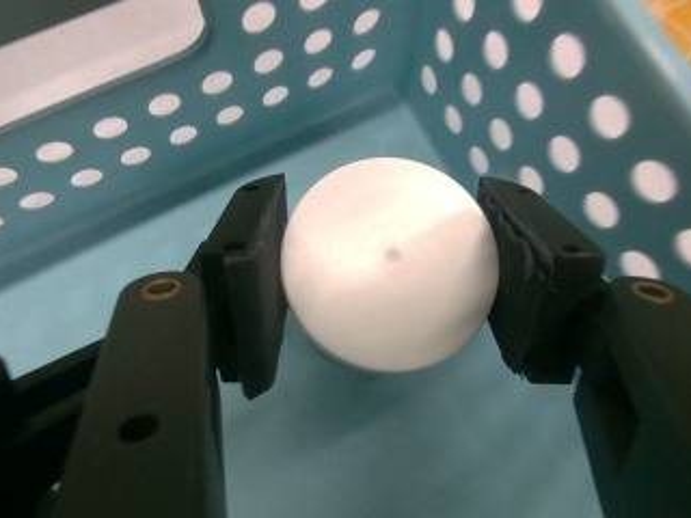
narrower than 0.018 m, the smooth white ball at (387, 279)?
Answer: nope
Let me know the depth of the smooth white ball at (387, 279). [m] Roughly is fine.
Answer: about 0.08 m
